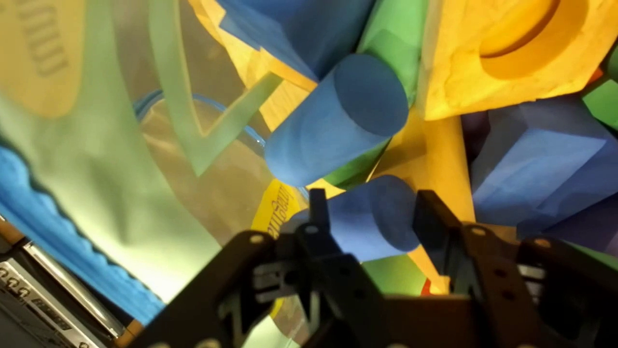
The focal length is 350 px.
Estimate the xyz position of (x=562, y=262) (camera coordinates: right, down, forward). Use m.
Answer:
(0.076, 0.027, 0.107)

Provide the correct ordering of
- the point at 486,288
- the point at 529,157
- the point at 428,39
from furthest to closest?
the point at 529,157 > the point at 428,39 > the point at 486,288

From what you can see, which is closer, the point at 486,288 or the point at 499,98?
the point at 486,288

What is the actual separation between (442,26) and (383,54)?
0.084 feet

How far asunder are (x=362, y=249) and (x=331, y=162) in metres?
0.044

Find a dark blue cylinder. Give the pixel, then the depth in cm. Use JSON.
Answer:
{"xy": [359, 224], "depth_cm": 16.4}

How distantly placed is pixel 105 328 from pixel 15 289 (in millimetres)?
501

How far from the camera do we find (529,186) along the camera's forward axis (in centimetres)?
18.7

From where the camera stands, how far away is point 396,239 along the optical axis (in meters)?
0.159

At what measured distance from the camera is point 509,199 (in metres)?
0.196

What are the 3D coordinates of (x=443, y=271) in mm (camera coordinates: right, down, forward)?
(53, 38, 139)

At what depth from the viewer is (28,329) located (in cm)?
217.5

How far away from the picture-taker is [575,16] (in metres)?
0.143

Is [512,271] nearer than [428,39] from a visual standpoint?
Yes

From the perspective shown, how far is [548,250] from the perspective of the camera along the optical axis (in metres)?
0.113

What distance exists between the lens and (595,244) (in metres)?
0.197

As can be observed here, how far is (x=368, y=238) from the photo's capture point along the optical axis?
163 millimetres

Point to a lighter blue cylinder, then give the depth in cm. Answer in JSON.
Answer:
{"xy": [323, 131], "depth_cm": 15.5}

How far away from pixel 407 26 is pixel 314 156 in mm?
68

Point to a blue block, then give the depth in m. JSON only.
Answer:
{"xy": [536, 169], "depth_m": 0.178}
